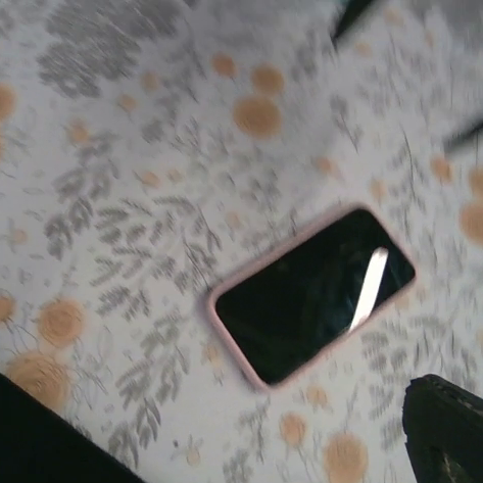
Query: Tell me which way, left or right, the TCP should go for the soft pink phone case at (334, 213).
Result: Right
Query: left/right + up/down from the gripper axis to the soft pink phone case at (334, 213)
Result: Right 109 millimeters, then down 50 millimeters
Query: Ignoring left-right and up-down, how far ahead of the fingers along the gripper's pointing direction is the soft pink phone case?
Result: 246 millimeters
